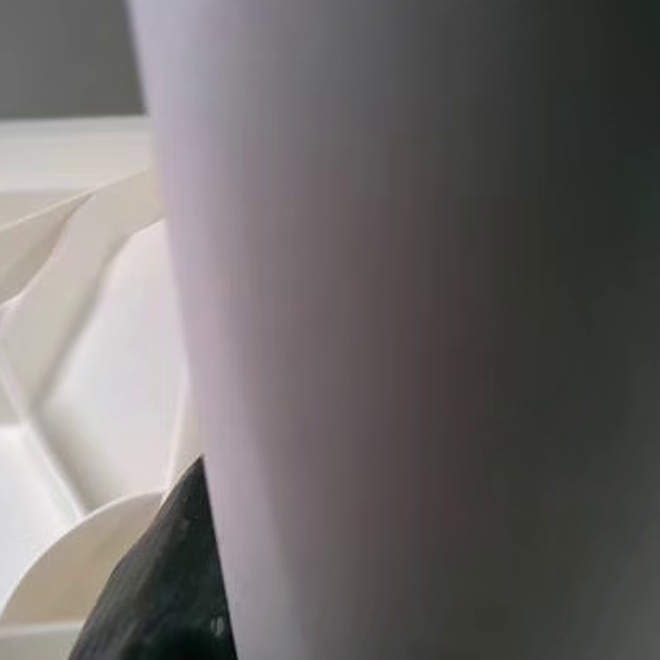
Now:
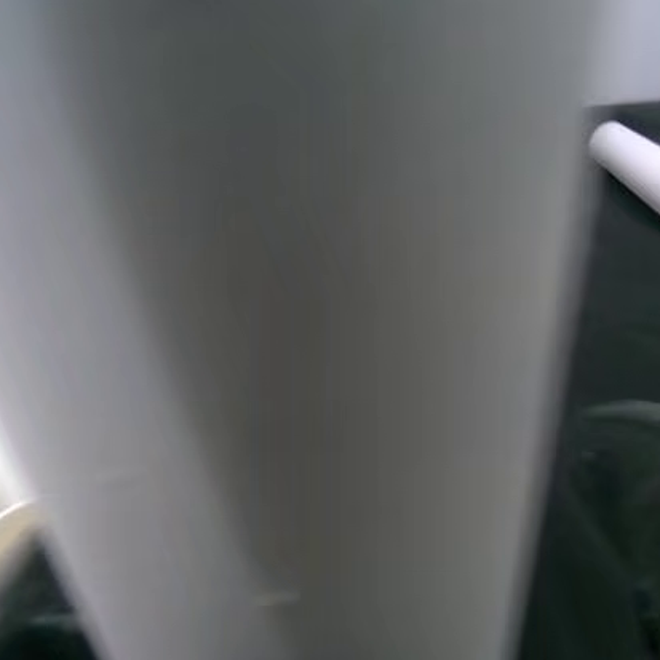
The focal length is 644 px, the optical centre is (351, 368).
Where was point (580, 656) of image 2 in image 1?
out of view
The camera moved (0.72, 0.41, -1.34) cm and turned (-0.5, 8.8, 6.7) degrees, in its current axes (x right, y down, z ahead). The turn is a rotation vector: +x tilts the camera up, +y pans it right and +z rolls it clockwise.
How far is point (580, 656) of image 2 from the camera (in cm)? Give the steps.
Match in image 1: out of view, so can't triangulate
Estimated depth ≈ 6.1 cm
